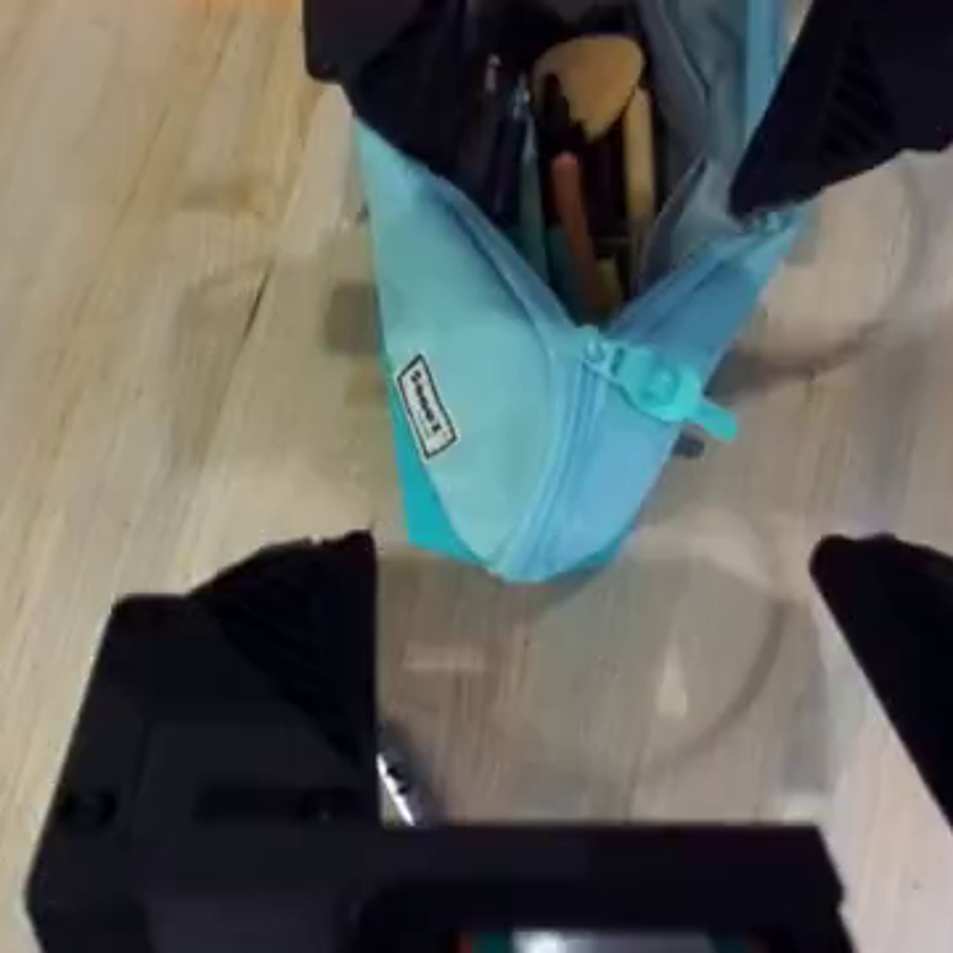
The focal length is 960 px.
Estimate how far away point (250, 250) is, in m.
0.385
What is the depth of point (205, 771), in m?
0.113
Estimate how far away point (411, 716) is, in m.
0.344
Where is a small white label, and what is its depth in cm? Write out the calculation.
Pixel: (419, 393)
Opposite edges: (409, 364), (442, 451)
Apparent size = sqrt((442 - 409)^2 + (451 - 364)^2) = 93 px
Actual size: about 3.1 cm
Depth = focal length * actual size / apparent size = 960 * 3.1 / 93 = 32.0 cm
